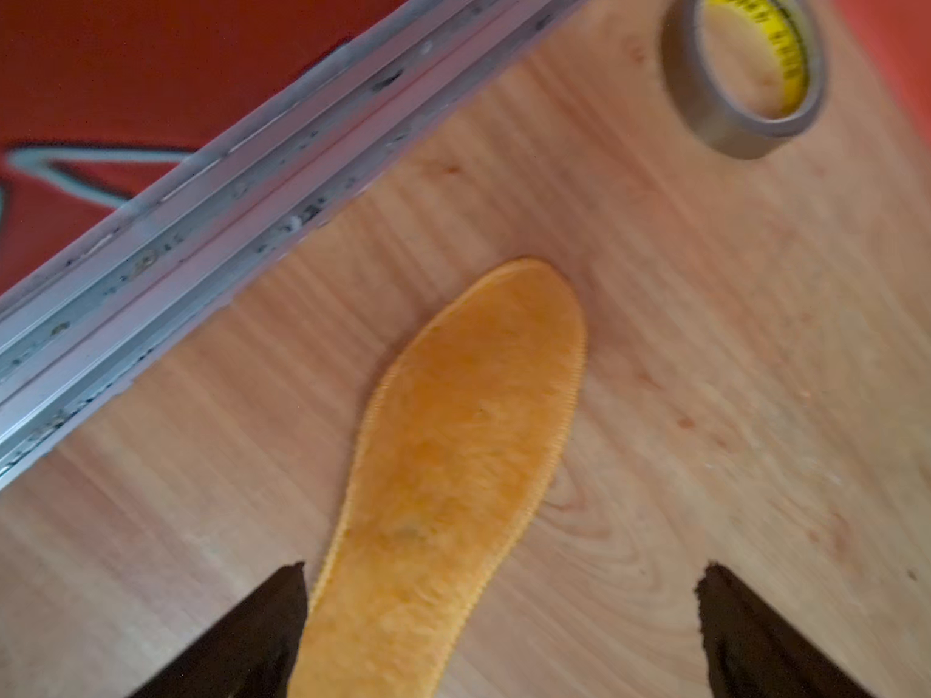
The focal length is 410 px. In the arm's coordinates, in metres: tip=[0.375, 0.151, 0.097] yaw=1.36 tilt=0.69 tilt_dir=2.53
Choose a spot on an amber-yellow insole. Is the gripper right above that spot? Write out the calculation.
Amber-yellow insole: at (473, 403)
Spot straight below the gripper: (441, 515)
Error right in the image ≈ 0.013 m
Error up in the image ≈ 0.042 m
Image right, in the arm's axes = (cos(yaw), sin(yaw)) = (cos(1.36), sin(1.36)) = (0.209, 0.978)
Image up, in the arm's axes = (-sin(yaw), cos(yaw)) = (-0.978, 0.209)
Move = error right · image right + error up · image up = 0.013 · (0.209, 0.978) + 0.042 · (-0.978, 0.209) = (-0.038, 0.021) m
New position = tip + move = (0.375, 0.151) + (-0.038, 0.021) = (0.337, 0.172) m
Length of the move = √((-0.038)² + 0.021²) = 0.043 m
Lined up (within 0.02 m)? 0.043 ≥ 0.02, so no
